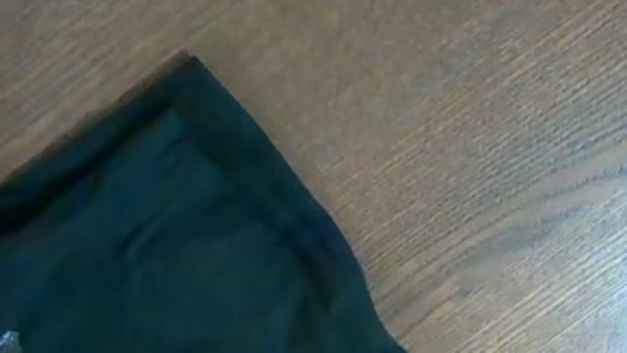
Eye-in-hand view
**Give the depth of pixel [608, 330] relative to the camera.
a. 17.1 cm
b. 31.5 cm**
b. 31.5 cm

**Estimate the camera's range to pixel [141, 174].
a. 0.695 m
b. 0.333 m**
b. 0.333 m

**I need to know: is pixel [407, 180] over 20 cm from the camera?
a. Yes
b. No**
a. Yes

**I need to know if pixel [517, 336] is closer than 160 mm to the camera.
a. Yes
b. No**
b. No

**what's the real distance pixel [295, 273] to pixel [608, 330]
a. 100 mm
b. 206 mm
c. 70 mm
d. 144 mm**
d. 144 mm

